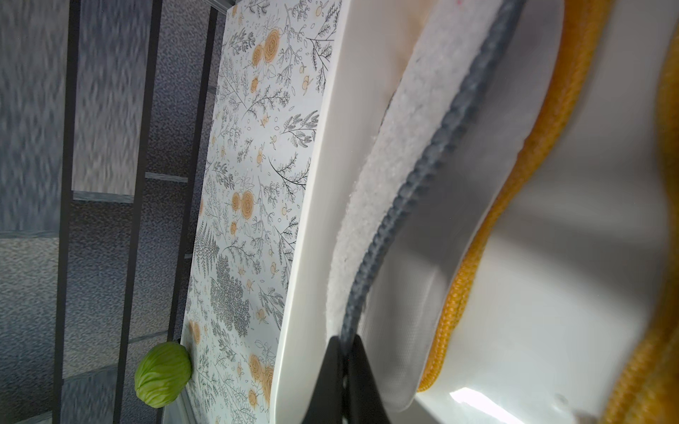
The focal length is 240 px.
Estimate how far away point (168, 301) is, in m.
0.56
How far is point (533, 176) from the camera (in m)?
0.12
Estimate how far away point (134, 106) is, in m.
0.42
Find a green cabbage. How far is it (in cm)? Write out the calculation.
Position in the image: (163, 370)
Edge pixels: (142, 359), (183, 387)
Size in the image = sqrt((183 - 142)**2 + (387 - 359)**2) = 50 px
Actual size ~ 8.9 cm
Distance = focal length * actual size / size in the image = 240 * 8.9 / 50 = 42.7 cm
